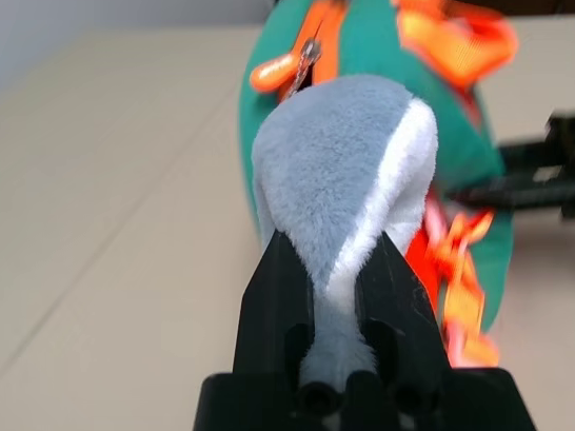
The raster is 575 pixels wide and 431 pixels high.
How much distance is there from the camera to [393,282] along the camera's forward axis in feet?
0.304

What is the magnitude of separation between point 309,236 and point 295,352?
32 mm

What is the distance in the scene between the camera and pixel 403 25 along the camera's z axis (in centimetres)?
20.2

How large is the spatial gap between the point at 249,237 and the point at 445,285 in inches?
9.24

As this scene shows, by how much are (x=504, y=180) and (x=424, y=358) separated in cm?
21.3

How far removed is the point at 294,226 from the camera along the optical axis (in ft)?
0.369

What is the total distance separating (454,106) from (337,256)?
0.145m

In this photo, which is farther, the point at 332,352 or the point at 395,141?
the point at 395,141

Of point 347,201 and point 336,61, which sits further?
point 336,61

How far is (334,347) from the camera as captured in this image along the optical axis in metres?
0.088

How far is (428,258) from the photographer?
0.260 m

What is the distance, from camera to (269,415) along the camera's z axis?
0.062 metres

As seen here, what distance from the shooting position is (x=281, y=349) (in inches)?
3.11

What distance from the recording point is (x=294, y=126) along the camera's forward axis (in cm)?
13.3

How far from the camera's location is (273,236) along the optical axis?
114 mm

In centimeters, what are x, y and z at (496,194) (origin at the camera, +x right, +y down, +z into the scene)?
(12.8, -1.3, 25.1)

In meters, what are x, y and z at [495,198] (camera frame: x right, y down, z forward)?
(0.128, -0.010, 0.252)

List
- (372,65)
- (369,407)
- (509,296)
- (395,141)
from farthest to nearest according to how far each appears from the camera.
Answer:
(509,296) > (372,65) > (395,141) > (369,407)

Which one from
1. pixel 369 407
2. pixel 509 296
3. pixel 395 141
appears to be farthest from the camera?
pixel 509 296

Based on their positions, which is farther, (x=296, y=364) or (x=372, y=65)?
(x=372, y=65)

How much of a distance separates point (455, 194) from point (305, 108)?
0.159 meters

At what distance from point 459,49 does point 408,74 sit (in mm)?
39

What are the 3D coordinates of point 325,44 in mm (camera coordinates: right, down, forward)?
(19, -82, 197)
